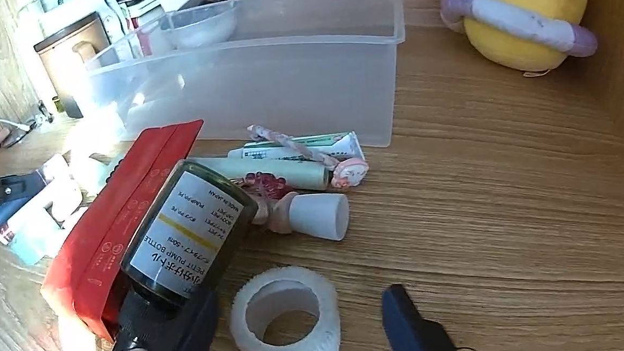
<question>Scanning the image from right to left, is the tape roll at column 282, row 290 passed before the red pack at column 78, row 285?</question>
<answer>Yes.</answer>
<question>If the image were flipped left-to-right, on which side of the dark green jar at column 198, row 219 would the red pack at column 78, row 285 be, right or left?</question>
<answer>Right.</answer>
<question>A horizontal line sweeps down the photo from the top edge. Which of the red pack at column 78, row 285 or the dark green jar at column 198, row 219 does it touch first?</question>
<answer>The dark green jar.</answer>
